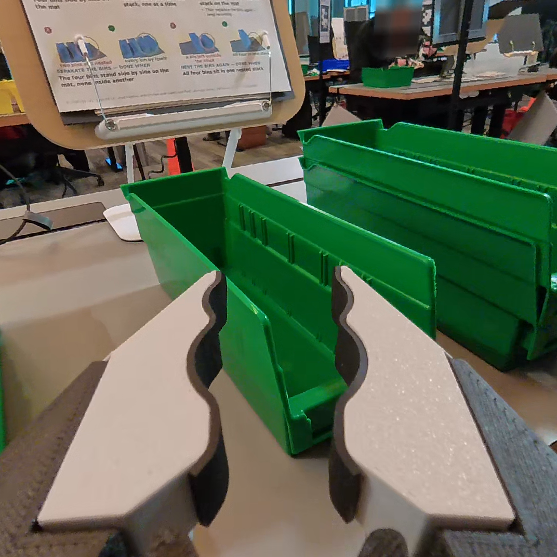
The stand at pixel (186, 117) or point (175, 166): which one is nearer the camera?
stand at pixel (186, 117)
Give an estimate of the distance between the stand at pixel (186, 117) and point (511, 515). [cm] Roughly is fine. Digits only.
52
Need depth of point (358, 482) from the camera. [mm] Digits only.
68
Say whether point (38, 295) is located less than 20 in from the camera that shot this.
yes
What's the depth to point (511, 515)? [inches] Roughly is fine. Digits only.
2
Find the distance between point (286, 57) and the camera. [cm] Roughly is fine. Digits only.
58
